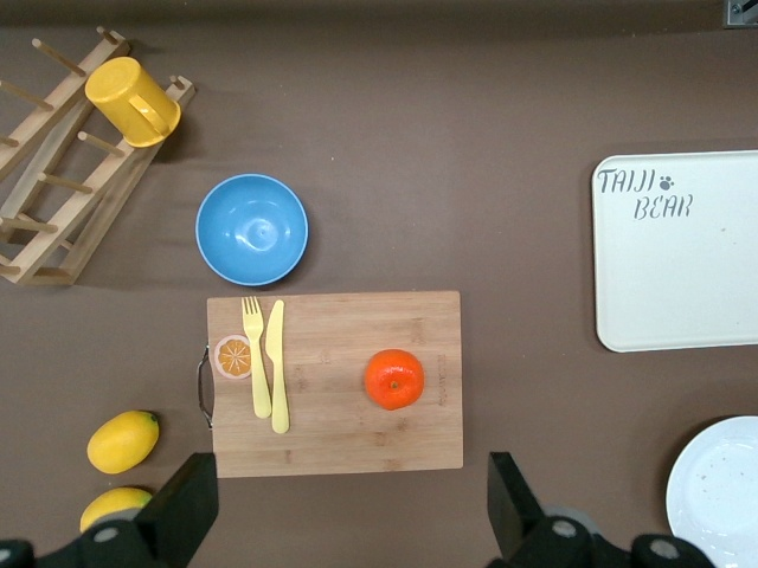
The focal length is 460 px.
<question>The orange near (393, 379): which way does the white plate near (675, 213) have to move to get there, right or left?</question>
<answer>left</answer>
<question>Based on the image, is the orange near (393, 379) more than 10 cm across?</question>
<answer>no</answer>
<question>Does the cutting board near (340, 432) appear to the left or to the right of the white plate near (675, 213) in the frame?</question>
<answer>left</answer>
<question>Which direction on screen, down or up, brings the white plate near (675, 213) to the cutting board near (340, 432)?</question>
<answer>down</answer>
